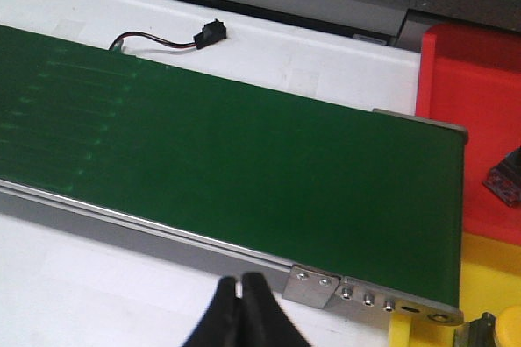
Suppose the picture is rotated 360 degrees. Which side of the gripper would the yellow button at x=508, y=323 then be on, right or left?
right

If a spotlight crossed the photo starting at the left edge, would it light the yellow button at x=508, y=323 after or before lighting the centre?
after

